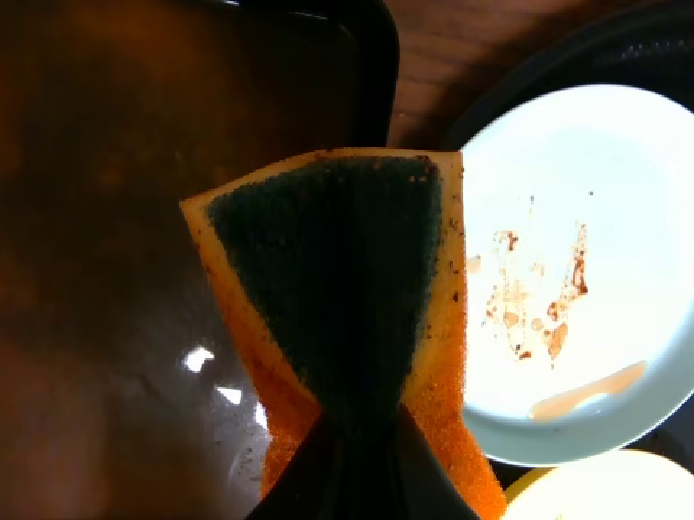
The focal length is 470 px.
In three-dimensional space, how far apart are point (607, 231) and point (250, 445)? 20.6 centimetres
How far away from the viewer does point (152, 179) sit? 19.7 centimetres
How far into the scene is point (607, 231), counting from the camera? 22.9 centimetres
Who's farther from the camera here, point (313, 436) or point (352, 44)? point (352, 44)
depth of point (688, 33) 21.1 centimetres
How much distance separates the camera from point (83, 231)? 19.8 centimetres
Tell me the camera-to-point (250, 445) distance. 23.1 centimetres
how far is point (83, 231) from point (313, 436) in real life 16.5 centimetres
